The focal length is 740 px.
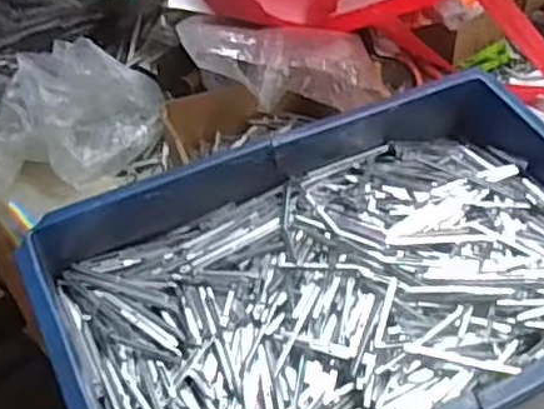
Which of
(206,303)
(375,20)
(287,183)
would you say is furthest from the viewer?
(375,20)

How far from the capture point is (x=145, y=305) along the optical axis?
56.4cm

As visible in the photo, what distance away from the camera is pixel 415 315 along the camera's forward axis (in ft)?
1.754

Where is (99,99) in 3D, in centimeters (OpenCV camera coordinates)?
(-16.2, -9.9, 72.8)

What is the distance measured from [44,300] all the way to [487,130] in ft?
1.304

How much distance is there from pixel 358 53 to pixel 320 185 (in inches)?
6.50

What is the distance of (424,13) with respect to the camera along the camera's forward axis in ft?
2.479

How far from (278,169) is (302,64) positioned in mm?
97

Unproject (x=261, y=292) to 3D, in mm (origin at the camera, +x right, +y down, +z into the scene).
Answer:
(-7, 67, 568)

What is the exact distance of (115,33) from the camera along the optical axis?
0.822m

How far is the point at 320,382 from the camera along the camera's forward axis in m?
0.516

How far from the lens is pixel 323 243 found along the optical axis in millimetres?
583

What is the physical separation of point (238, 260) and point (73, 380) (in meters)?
0.170

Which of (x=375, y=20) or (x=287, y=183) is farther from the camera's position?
(x=375, y=20)

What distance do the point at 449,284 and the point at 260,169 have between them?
0.595 ft

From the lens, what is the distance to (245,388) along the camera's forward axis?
0.527 meters

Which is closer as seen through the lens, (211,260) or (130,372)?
(130,372)

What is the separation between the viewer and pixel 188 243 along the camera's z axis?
601 mm

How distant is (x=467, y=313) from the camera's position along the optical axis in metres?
0.526

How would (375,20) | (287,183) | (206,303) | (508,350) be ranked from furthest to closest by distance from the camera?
(375,20) → (287,183) → (206,303) → (508,350)

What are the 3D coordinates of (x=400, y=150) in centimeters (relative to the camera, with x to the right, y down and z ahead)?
(11.6, -4.8, 65.7)

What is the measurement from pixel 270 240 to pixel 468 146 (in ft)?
0.666

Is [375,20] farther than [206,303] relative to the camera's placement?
Yes
